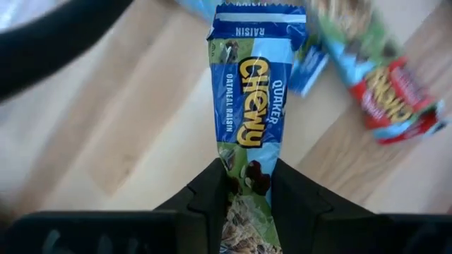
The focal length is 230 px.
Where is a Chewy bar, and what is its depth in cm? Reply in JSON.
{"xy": [400, 109], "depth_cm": 13.0}
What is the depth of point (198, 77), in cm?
16.6
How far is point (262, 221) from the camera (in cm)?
9.3
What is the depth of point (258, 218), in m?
0.092
